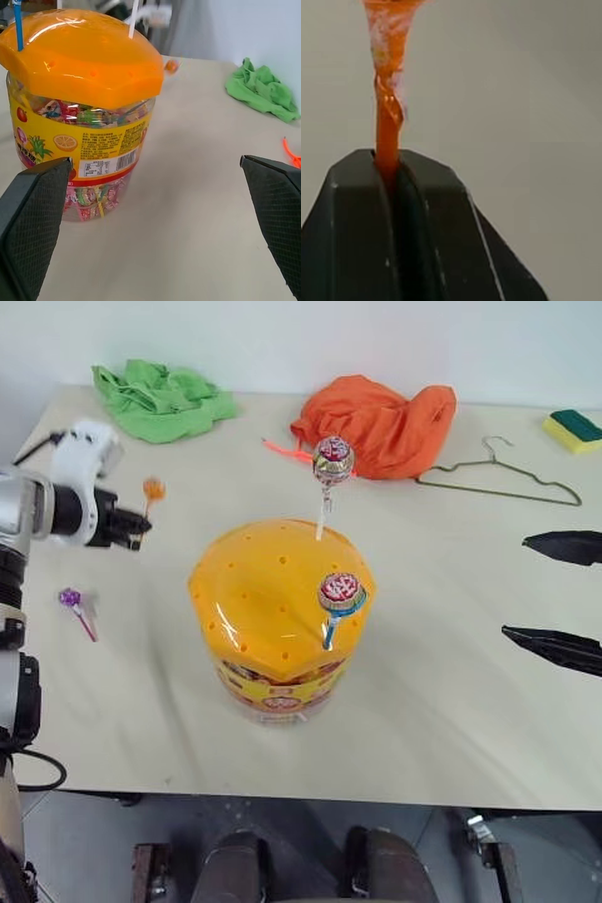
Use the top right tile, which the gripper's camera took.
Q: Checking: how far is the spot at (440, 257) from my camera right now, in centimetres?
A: 6.8 centimetres
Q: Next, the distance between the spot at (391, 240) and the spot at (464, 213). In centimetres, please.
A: 1.2 centimetres
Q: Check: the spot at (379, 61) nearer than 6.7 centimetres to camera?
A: no
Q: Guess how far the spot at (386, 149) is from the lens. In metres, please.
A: 0.091 metres
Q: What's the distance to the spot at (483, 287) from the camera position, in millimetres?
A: 67 millimetres
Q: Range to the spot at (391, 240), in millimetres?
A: 69 millimetres
